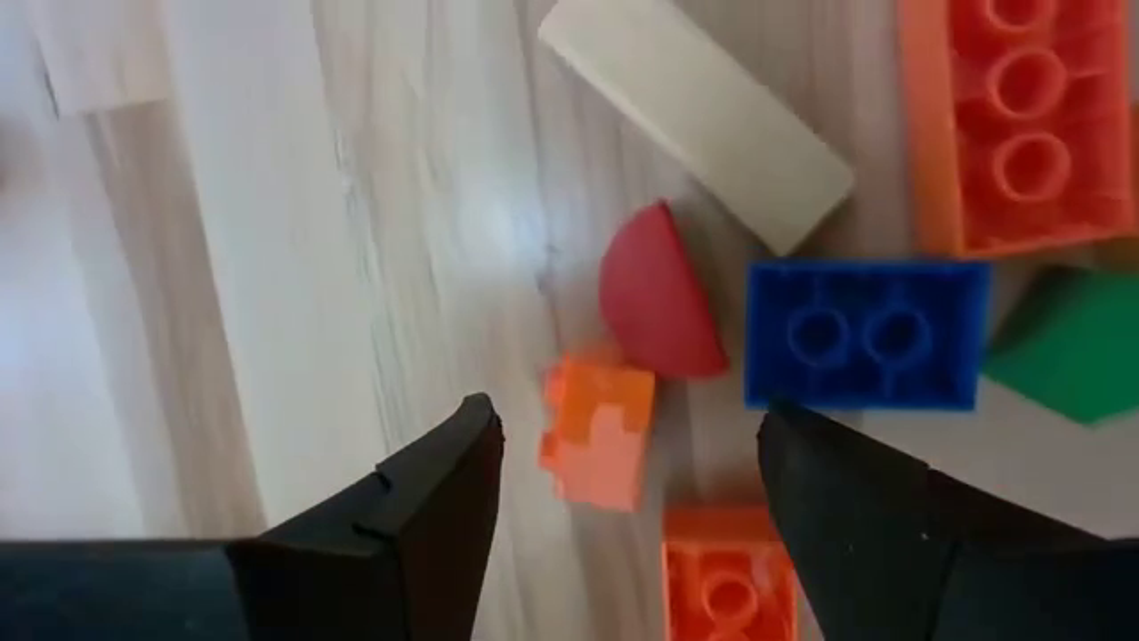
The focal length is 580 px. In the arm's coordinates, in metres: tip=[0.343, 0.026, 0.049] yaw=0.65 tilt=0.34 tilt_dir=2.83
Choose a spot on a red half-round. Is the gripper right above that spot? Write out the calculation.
Red half-round: at (657, 294)
Where the gripper would land: (633, 413)
Offset right in the image ~ 0.004 m
Offset up in the image ~ 0.026 m
Image right, in the arm's axes = (cos(yaw), sin(yaw)) = (cos(0.65), sin(0.65)) = (0.796, 0.605)
Image up, in the arm's axes = (-sin(yaw), cos(yaw)) = (-0.605, 0.796)
Move = offset right * image right + offset up * image up = 0.004 * (0.796, 0.605) + 0.026 * (-0.605, 0.796) = (-0.013, 0.023) m
Target = tip + move = (0.343, 0.026) + (-0.013, 0.023) = (0.330, 0.049) m
Distance to move = sqrt((-0.013)**2 + 0.023**2) = 0.026 m
Lined up (within 0.02 m)? 0.026 >= 0.02, so no
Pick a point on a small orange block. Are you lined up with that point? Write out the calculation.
Small orange block: at (597, 442)
Where the gripper would land: (633, 413)
Offset right in the image ~ -0.008 m
Offset up in the image ~ -0.007 m
Image right, in the arm's axes = (cos(yaw), sin(yaw)) = (cos(0.65), sin(0.65)) = (0.796, 0.605)
Image up, in the arm's axes = (-sin(yaw), cos(yaw)) = (-0.605, 0.796)
Move = offset right * image right + offset up * image up = -0.008 * (0.796, 0.605) + (-0.007) * (-0.605, 0.796) = (-0.002, -0.010) m
Target = tip + move = (0.343, 0.026) + (-0.002, -0.010) = (0.341, 0.016) m
Distance to move = sqrt((-0.002)**2 + (-0.010)**2) = 0.010 m
Lined up (within 0.02 m)? 0.010 < 0.02, so yes
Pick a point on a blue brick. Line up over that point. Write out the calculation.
Blue brick: at (867, 333)
Where the gripper would land: (633, 413)
Offset right in the image ~ 0.048 m
Offset up in the image ~ 0.016 m
Image right, in the arm's axes = (cos(yaw), sin(yaw)) = (cos(0.65), sin(0.65)) = (0.796, 0.605)
Image up, in the arm's axes = (-sin(yaw), cos(yaw)) = (-0.605, 0.796)
Move = offset right * image right + offset up * image up = 0.048 * (0.796, 0.605) + 0.016 * (-0.605, 0.796) = (0.029, 0.042) m
Target = tip + move = (0.343, 0.026) + (0.029, 0.042) = (0.372, 0.068) m
Distance to move = sqrt(0.029**2 + 0.042**2) = 0.051 m
Already lined up (within 0.02 m)? 0.051 >= 0.02, so no
